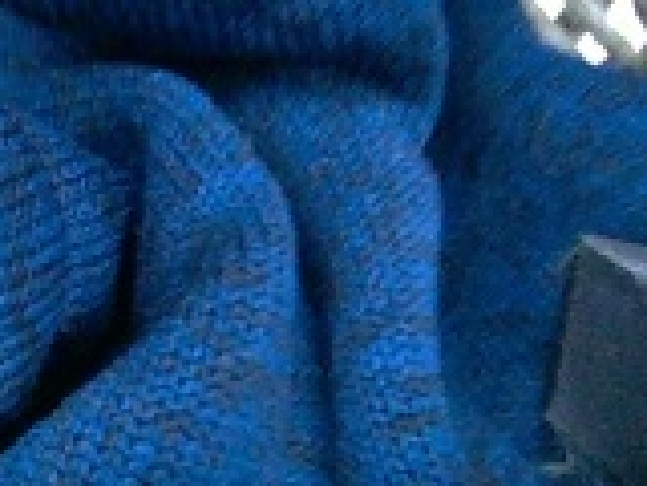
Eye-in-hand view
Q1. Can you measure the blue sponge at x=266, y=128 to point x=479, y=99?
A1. blue sponge not visible

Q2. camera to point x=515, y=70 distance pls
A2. around 122 mm

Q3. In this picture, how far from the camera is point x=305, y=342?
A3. around 81 mm

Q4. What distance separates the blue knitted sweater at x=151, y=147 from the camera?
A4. around 84 mm

